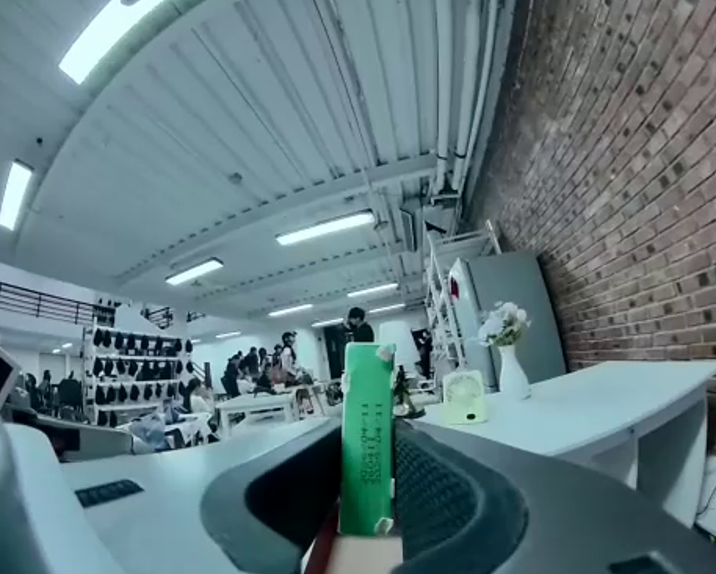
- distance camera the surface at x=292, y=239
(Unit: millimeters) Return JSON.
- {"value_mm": 2784}
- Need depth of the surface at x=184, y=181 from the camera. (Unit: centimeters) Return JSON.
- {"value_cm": 202.4}
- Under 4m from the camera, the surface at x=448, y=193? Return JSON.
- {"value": true}
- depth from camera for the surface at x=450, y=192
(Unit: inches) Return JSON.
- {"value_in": 90.7}
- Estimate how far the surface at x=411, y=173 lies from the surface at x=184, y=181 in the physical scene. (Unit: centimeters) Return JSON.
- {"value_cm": 228.2}
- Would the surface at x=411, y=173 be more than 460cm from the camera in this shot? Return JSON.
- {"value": false}
